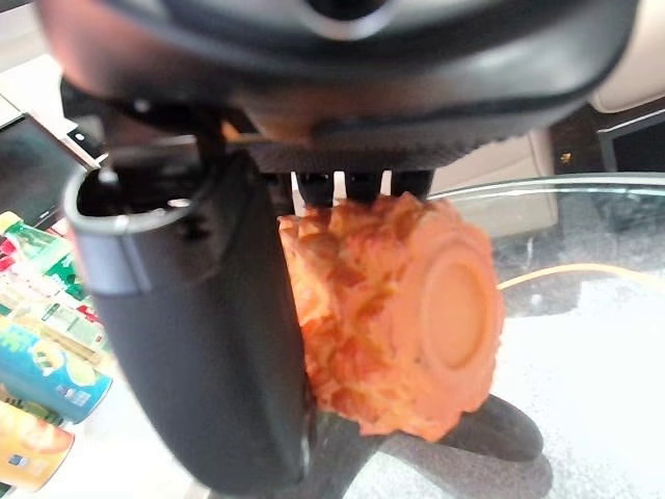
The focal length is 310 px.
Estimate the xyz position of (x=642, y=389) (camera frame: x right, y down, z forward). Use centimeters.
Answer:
(11.6, 4.8, 11.4)

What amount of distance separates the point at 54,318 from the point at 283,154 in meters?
0.457

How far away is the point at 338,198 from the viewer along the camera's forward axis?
0.123 m

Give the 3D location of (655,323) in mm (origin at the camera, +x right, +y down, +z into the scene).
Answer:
(131, 26, 124)

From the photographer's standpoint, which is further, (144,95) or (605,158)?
(605,158)

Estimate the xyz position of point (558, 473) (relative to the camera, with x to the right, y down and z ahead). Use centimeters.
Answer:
(8.5, 8.0, 11.6)

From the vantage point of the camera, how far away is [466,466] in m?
0.138

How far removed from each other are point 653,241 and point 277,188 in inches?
6.87

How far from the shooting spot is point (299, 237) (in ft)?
0.361

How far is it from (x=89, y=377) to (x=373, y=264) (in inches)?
17.11

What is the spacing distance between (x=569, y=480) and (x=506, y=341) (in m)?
0.061

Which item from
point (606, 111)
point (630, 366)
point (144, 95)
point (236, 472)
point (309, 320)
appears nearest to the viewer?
point (144, 95)

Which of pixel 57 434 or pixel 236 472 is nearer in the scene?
pixel 236 472

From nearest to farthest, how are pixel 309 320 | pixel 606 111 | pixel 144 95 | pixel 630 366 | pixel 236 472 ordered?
pixel 144 95, pixel 236 472, pixel 309 320, pixel 630 366, pixel 606 111

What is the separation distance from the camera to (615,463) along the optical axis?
107mm

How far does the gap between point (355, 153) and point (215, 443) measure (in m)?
0.073

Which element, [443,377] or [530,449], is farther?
[530,449]

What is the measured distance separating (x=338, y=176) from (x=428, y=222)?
0.178 feet

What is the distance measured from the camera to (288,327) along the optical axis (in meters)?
0.076

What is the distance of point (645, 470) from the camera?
101 mm

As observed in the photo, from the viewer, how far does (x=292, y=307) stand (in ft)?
0.261

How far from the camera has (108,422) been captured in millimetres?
344

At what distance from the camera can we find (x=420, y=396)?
0.303 ft
